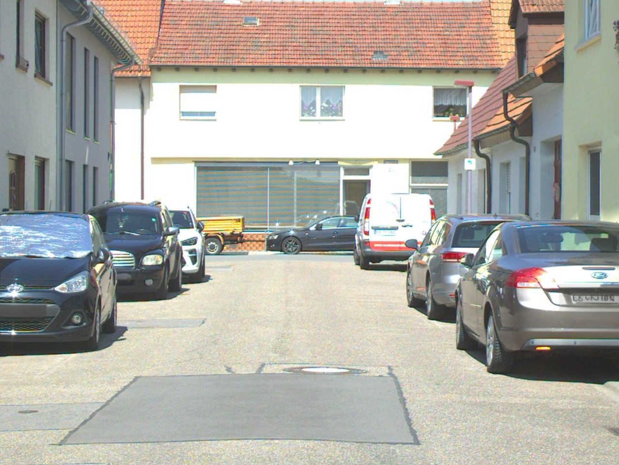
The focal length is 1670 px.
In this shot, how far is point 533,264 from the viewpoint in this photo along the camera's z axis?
15213 mm

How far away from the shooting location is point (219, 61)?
59.1 m

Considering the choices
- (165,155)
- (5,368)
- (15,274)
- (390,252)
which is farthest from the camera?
(165,155)

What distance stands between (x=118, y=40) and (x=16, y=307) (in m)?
28.0

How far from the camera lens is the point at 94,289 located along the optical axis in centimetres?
1803

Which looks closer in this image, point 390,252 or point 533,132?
point 533,132

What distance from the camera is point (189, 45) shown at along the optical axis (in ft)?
197

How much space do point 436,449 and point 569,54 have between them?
2140 cm

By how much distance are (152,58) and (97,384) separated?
34.8m

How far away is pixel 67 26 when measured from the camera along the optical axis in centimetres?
3514

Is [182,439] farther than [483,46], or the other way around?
[483,46]

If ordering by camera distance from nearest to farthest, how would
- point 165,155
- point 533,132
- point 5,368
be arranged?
point 5,368, point 533,132, point 165,155

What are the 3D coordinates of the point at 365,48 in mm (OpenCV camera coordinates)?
(2013, -6555, 60121)

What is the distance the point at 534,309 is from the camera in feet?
48.6

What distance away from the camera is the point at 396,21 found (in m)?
62.0

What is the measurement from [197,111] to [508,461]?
49.9m

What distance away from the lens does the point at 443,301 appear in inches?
922

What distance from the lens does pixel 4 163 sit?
2873 cm

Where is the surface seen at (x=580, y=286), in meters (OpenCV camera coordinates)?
(2.39, 0.48, 14.76)

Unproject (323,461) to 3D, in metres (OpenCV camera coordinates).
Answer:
(0.08, 1.35, 9.92)

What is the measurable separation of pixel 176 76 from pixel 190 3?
4911 millimetres

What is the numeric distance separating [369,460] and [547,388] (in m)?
4.71

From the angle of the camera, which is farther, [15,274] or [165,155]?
[165,155]
